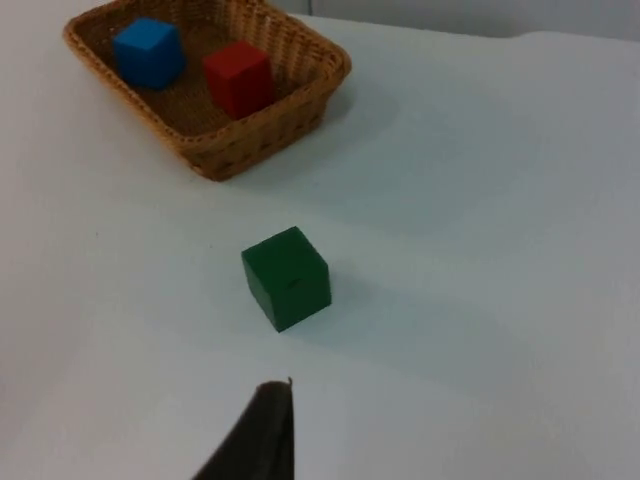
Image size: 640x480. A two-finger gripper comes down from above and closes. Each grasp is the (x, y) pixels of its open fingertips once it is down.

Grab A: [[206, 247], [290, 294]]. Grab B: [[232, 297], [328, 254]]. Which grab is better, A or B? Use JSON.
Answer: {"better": "B", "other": "finger_hits_object"}

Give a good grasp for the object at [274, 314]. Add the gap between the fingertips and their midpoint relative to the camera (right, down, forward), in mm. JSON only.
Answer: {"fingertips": [[252, 319], [334, 267]], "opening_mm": 76, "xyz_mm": [-18, 27, 461]}

